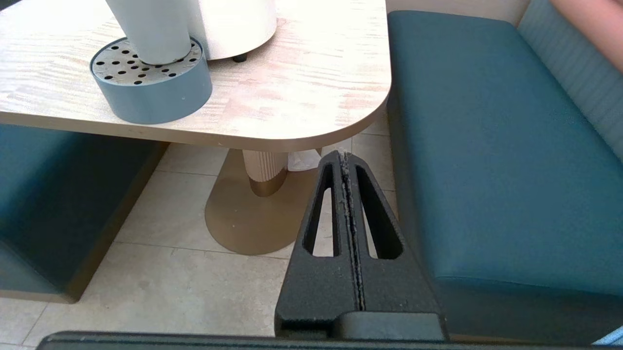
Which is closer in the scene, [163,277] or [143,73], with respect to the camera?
[143,73]

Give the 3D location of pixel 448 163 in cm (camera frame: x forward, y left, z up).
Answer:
(72.7, -31.7, 2.9)

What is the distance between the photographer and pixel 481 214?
0.627 metres

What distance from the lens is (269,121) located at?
35.4cm

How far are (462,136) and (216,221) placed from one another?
0.835 meters

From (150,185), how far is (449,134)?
1.070 metres

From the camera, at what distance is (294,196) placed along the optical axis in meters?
1.195

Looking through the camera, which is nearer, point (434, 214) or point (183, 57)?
point (183, 57)

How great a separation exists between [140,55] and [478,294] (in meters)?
0.668

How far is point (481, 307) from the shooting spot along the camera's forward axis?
633 millimetres

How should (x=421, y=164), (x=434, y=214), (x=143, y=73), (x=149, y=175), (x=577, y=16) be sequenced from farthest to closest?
(x=149, y=175) > (x=577, y=16) > (x=421, y=164) > (x=434, y=214) > (x=143, y=73)

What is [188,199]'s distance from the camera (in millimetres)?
1173

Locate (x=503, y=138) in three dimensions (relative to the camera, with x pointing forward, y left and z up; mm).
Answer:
(773, -478, 94)

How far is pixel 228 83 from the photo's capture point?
407 millimetres

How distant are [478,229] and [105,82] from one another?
63.5cm

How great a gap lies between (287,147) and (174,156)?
3.650 ft

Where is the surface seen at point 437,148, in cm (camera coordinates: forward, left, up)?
(75.9, -30.6, 6.8)

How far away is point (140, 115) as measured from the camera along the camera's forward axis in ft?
1.085

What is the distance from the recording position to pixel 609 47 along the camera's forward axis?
777 mm

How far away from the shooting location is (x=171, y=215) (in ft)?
3.687

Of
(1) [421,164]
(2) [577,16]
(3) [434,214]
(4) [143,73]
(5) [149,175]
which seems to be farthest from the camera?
(5) [149,175]

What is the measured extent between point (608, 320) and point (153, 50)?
2.981 ft

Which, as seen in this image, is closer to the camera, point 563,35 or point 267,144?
point 267,144
